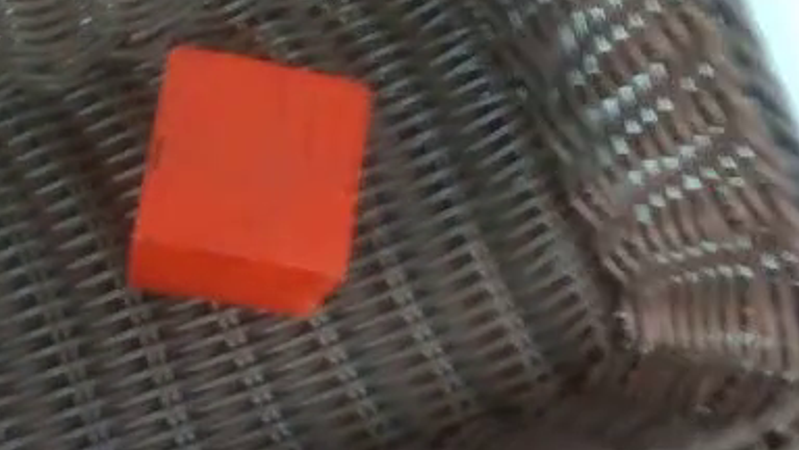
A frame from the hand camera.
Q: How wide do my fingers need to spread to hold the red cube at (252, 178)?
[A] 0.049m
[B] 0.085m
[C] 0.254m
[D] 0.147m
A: A
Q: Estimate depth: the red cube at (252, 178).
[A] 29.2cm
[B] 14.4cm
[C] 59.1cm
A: A
